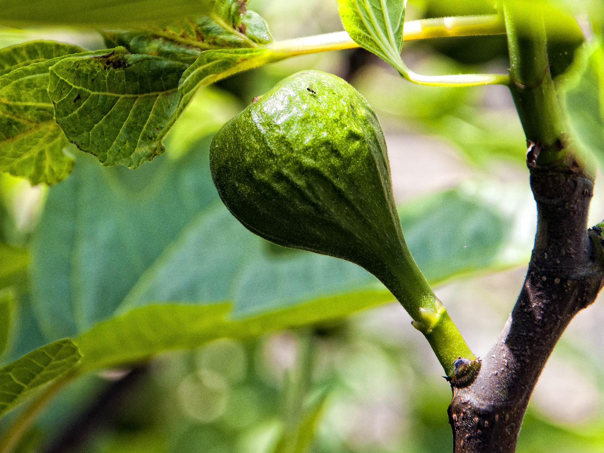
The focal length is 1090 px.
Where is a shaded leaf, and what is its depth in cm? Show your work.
Location: (206, 261)
Endpoints: (30, 269), (498, 253)
Size in the image = √((498 − 30)² + (269 − 253)²) = 468 px
Actual size ≈ 16.2 cm
Depth = focal length × actual size / size in the image = 1090 × 16.2 / 468 = 37.7 cm
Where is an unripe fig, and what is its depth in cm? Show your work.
Location: (323, 187)
Endpoints: (253, 101), (468, 355)
Size in the image = √((468 − 253)² + (355 − 101)²) = 333 px
Actual size ≈ 6.4 cm
Depth = focal length × actual size / size in the image = 1090 × 6.4 / 333 = 20.9 cm
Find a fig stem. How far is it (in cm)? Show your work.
Location: (410, 34)
Endpoints: (267, 48), (503, 31)
Size in the image = √((503 − 267)² + (48 − 31)²) = 237 px
Actual size ≈ 4.6 cm
Depth = focal length × actual size / size in the image = 1090 × 4.6 / 237 = 21.2 cm
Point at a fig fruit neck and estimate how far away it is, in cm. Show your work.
Location: (428, 317)
Endpoints: (391, 258), (472, 379)
Size in the image = √((472 − 391)² + (379 − 258)²) = 146 px
Actual size ≈ 2.8 cm
Depth = focal length × actual size / size in the image = 1090 × 2.8 / 146 = 20.9 cm
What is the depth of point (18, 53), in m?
0.213
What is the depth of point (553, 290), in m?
0.204
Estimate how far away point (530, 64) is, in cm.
20.1
